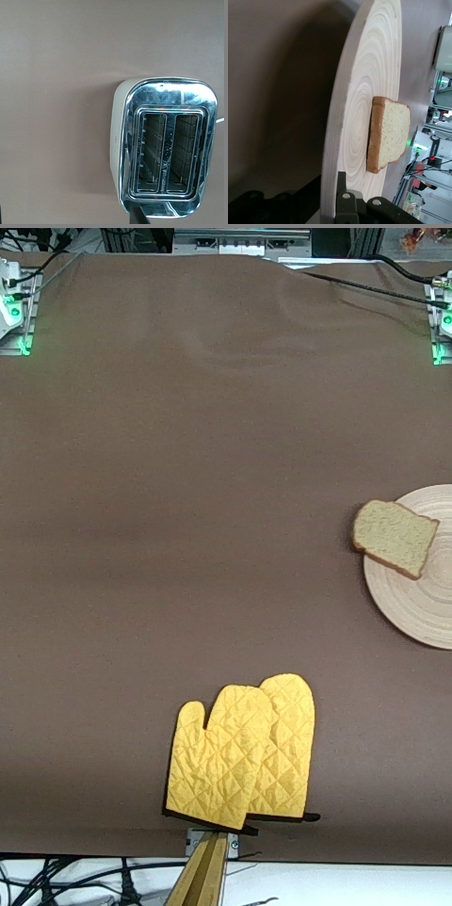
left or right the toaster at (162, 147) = right
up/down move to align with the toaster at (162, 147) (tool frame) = up 0.3 inches
